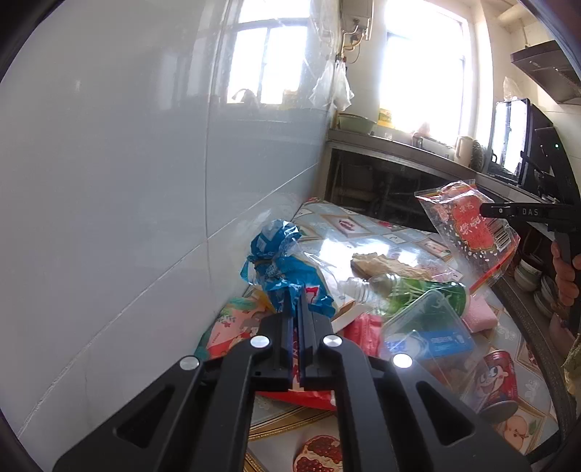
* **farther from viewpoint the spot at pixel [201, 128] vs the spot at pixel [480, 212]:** the spot at pixel [480, 212]
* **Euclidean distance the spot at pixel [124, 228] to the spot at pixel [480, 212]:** 36cm
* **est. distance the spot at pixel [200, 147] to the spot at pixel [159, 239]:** 8cm
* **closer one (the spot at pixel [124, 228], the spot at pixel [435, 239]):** the spot at pixel [124, 228]
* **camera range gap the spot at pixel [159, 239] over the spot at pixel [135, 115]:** 6cm
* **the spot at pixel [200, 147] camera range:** 17cm
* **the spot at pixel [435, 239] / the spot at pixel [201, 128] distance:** 76cm
